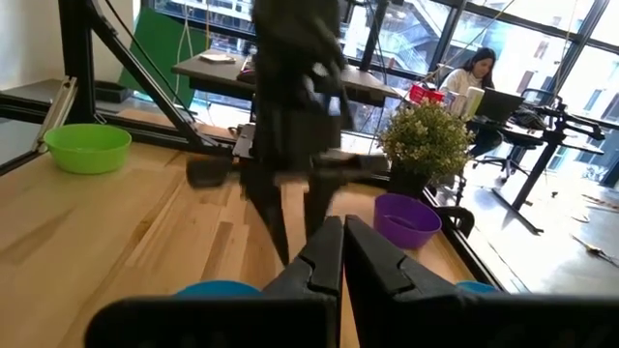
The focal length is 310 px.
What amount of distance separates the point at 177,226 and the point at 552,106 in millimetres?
3363

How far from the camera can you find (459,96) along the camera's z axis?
2322 mm

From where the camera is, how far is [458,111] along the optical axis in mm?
2349

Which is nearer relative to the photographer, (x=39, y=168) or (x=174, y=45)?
(x=39, y=168)

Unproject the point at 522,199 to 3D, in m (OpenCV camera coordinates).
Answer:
(2.114, 0.260, 3.153)

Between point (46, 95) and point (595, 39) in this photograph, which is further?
point (595, 39)

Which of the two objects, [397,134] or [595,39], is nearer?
[397,134]

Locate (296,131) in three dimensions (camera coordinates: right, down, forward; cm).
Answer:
(-1.4, -3.2, 23.6)

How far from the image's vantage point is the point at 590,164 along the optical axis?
3984 mm

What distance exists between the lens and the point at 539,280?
2.12 meters

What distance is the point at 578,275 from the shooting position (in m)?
2.30

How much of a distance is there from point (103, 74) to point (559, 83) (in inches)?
189.28

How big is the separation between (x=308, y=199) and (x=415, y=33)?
3560 millimetres

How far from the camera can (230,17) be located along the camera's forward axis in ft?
10.21

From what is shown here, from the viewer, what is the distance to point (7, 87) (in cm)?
271.0

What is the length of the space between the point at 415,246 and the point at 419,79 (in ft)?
10.91

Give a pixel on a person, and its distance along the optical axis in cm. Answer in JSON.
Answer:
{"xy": [479, 72], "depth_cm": 299.4}

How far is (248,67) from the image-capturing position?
1230 mm
